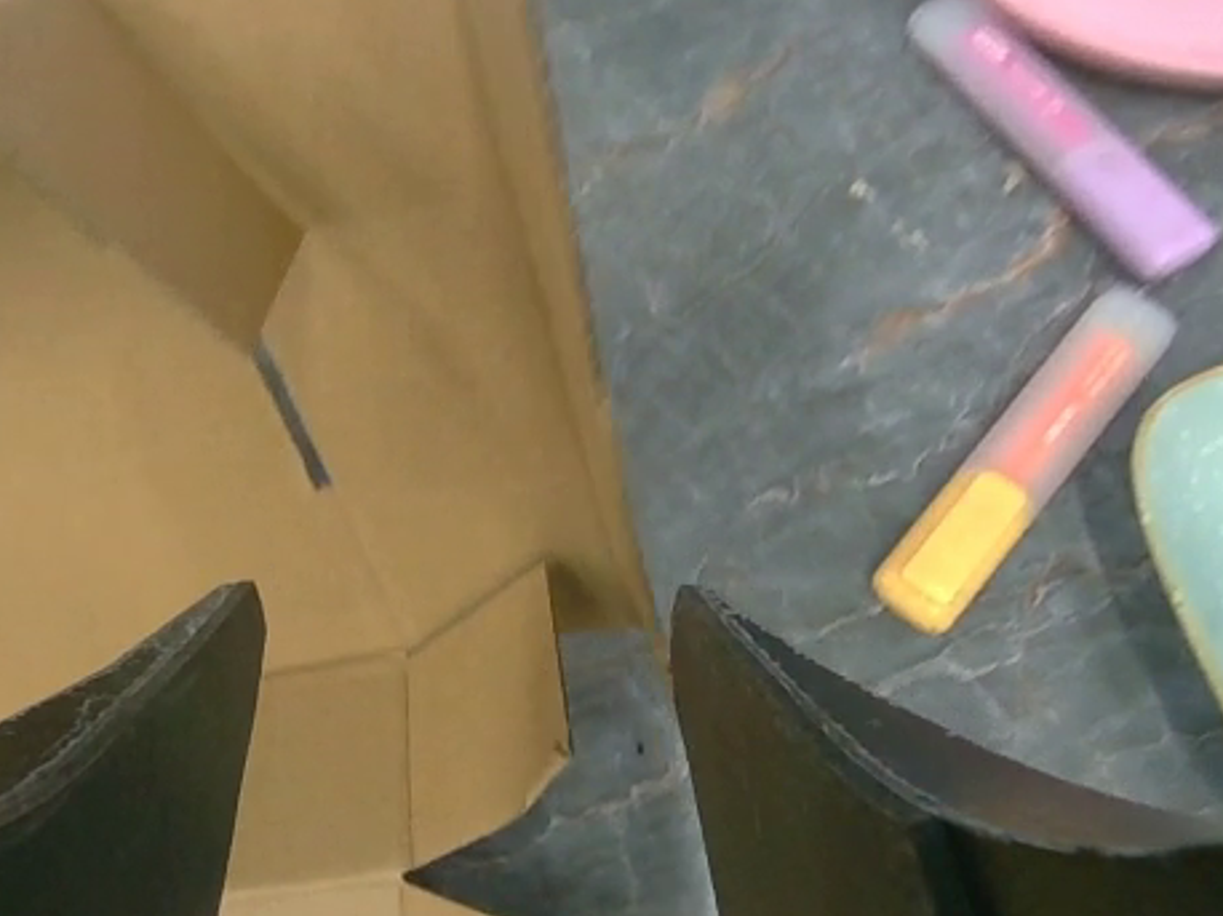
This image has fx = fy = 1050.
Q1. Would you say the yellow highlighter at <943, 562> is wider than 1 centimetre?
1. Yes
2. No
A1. 1.

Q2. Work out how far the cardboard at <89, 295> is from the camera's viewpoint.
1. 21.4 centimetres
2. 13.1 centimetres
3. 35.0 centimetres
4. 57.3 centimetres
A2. 1.

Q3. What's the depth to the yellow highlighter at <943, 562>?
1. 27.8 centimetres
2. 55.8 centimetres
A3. 1.

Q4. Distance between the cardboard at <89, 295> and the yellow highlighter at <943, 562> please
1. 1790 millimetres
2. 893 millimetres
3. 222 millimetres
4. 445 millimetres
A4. 3.

